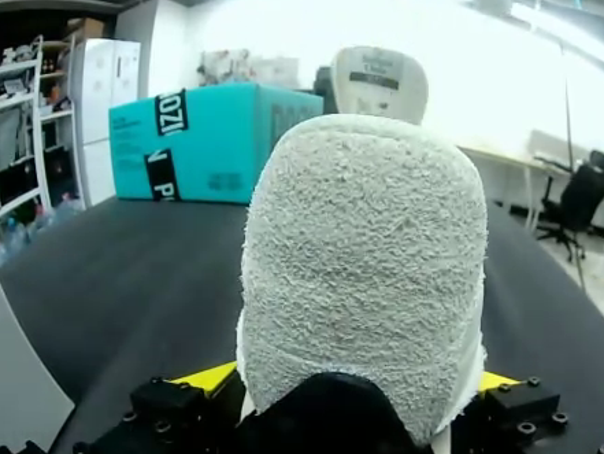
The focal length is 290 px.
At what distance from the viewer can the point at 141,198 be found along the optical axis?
418 mm

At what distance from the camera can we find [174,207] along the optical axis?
378 mm

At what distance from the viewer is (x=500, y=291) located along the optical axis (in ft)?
0.645

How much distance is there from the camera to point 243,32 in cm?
286.5

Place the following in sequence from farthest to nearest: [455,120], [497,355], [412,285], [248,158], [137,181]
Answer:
[455,120] → [137,181] → [248,158] → [497,355] → [412,285]

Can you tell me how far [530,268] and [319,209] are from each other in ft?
0.964

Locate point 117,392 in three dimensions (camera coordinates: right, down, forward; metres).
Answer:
(-0.103, 0.082, 0.112)

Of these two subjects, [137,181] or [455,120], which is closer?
[137,181]

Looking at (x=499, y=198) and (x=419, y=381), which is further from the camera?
(x=499, y=198)

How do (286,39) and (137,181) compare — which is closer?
(137,181)

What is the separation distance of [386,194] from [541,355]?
176mm

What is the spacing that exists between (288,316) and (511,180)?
11.990 ft

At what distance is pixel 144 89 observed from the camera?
2.744 metres

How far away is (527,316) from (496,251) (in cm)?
12.0

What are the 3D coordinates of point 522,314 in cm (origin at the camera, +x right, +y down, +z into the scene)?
(16.6, 6.4, 16.6)

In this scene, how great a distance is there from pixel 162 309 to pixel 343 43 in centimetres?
324.3

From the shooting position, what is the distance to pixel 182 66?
3.149m

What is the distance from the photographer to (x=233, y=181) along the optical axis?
36.9cm

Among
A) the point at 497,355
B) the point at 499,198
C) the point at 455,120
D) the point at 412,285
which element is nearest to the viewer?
the point at 412,285

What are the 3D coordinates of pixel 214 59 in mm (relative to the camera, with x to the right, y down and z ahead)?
(-1150, -2073, 3053)

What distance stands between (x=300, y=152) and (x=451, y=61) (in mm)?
3327

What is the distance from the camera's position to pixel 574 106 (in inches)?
82.44

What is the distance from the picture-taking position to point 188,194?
39.2 centimetres
